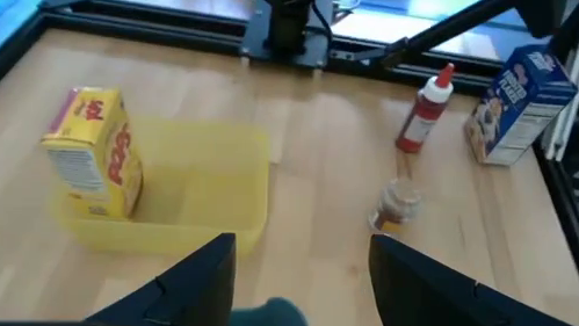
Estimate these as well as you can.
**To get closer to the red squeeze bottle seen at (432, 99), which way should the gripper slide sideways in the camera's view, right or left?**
Right

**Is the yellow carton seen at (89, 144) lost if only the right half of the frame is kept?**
Yes

